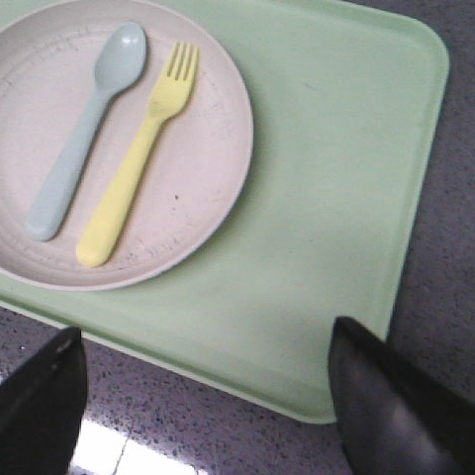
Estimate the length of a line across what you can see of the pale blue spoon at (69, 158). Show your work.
Physical size ≈ 15.8 cm
Edge pixels: (29, 235), (140, 27)
Apparent size = sqrt((140 - 29)^2 + (235 - 27)^2) = 236 px
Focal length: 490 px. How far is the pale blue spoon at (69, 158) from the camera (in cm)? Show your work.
Depth = focal length * physical size / apparent size = 490 * 15.8 / 236 = 32.8 cm
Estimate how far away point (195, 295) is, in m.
0.29
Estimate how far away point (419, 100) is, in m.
0.32
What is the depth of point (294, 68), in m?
0.34
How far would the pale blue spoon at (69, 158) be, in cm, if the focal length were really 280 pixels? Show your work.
Depth = focal length * physical size / apparent size = 280 * 15.8 / 236 = 18.7 cm
